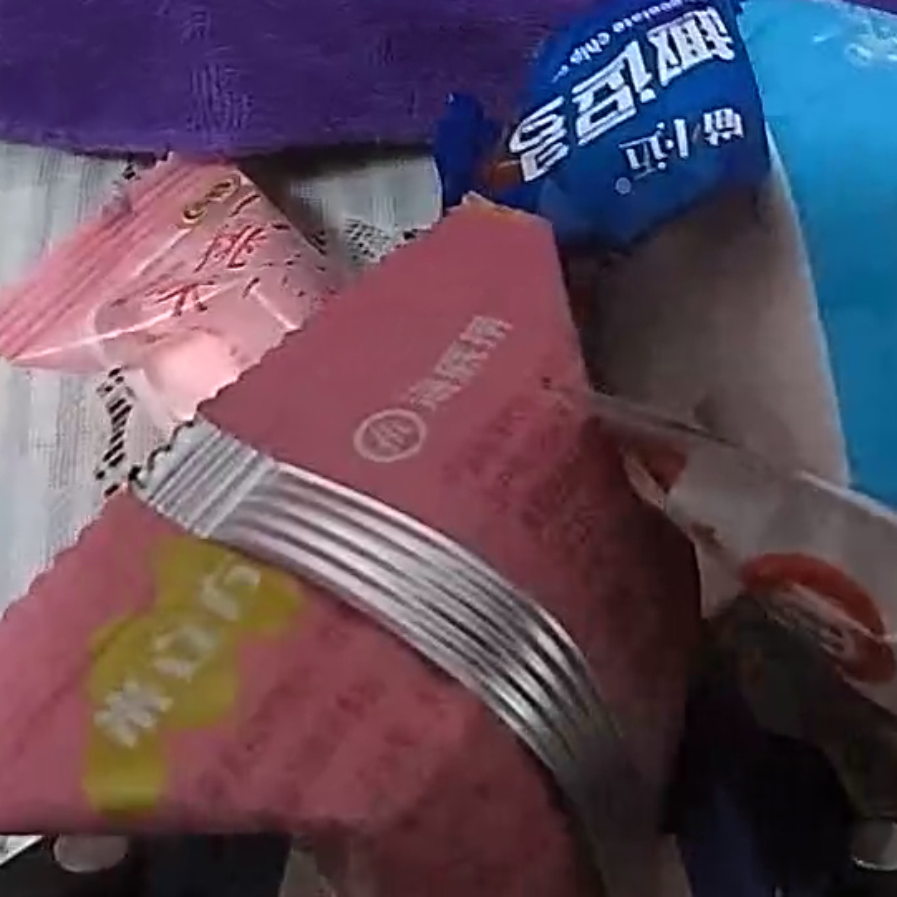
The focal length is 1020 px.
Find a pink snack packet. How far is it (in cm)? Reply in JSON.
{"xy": [181, 286], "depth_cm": 13.4}
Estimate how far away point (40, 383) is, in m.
0.144
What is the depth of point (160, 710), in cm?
6.7
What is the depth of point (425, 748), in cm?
7.2
